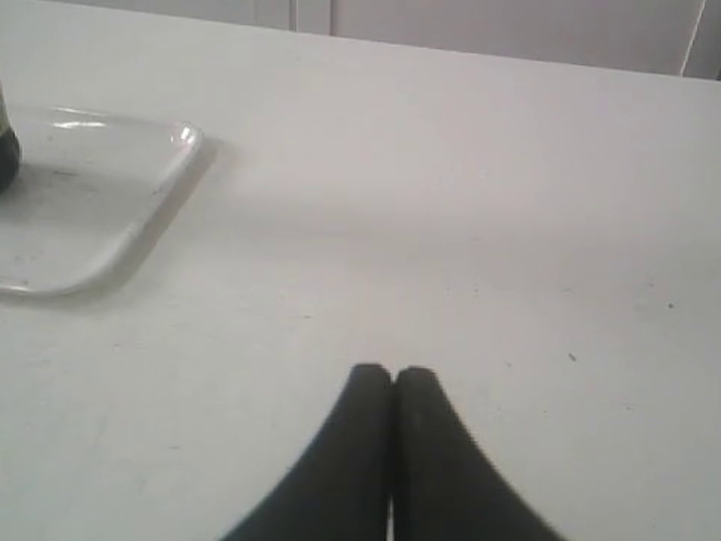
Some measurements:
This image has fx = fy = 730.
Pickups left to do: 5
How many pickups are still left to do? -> There are 5 pickups left to do.
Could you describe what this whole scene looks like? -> A mostly bare white surface with a few small dark specks fills the view, with greyish panels behind its far edge. A white tray with rounded corners sits at the left, with part of a dark-bottomed object at the very edge of the photo. Two dark gripper fingers reach in from the bottom, close together.
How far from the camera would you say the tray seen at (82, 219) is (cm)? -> 43.4 cm
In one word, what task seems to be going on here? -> Unclear
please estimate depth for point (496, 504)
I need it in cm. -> 7.9 cm
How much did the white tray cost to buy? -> Can't tell from the photo.
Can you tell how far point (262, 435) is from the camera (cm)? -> 31.9 cm
